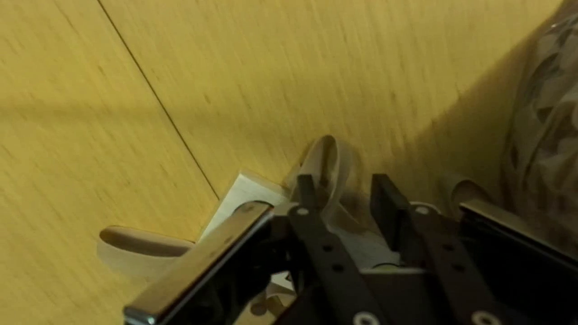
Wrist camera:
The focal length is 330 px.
how far away is the outer links at [198, 262] from the camera in this shot
a) 9.7 cm
b) 4.8 cm
c) 39.9 cm
d) 19.7 cm
a

Range to the counter at [248, 54]?
a) 15.3 cm
b) 8.2 cm
a

please estimate depth for the point at [88, 307]
a) 20.8 cm
b) 12.1 cm
c) 35.9 cm
d) 61.9 cm
a

Given 30 cm, is the point at [51, 278] nearer the camera than that?
a) No
b) Yes
b

What is the distance between the camera and the point at [279, 150]?
a) 36.6 cm
b) 17.4 cm
b

